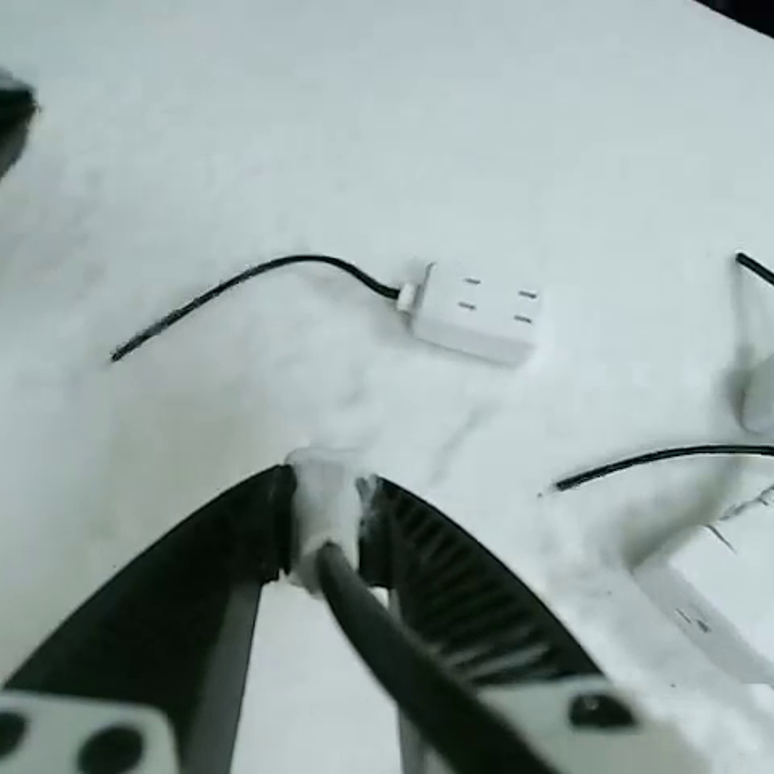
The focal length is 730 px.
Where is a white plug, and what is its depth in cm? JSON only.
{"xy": [471, 313], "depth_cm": 27.4}
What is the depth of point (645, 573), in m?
0.243
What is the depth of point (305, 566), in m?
0.117
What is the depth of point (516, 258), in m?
0.313
